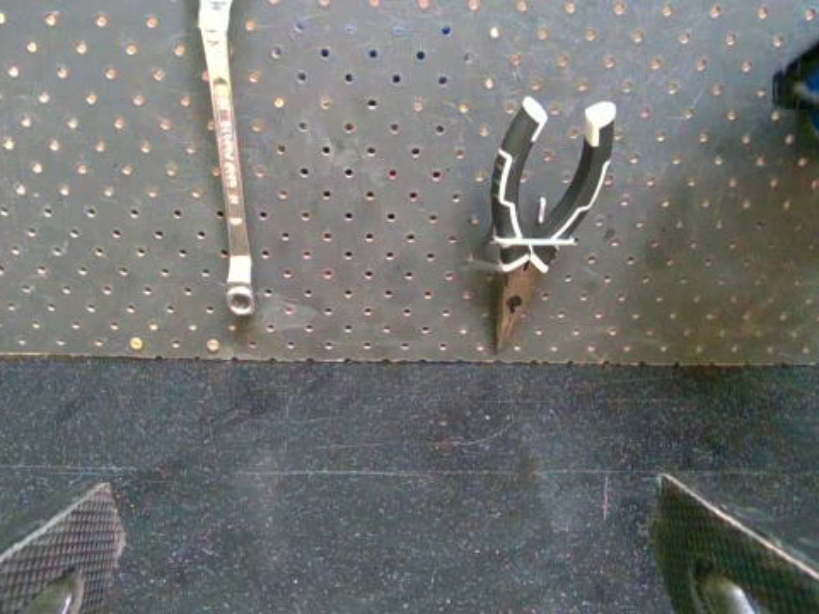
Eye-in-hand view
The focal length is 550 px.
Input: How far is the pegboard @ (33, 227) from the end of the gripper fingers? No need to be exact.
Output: Approximately 327 millimeters
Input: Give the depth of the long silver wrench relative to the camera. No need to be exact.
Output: Approximately 334 millimeters
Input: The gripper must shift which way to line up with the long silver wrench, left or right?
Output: Left
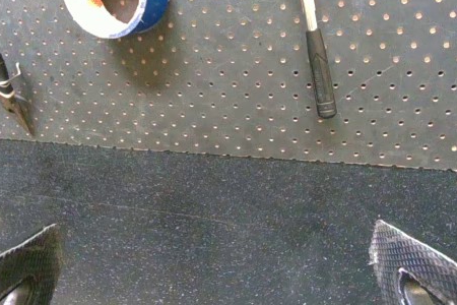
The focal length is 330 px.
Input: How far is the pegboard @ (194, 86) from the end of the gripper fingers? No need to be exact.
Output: Approximately 285 millimeters
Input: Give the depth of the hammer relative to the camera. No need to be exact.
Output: Approximately 327 millimeters
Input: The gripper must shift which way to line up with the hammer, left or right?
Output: Right
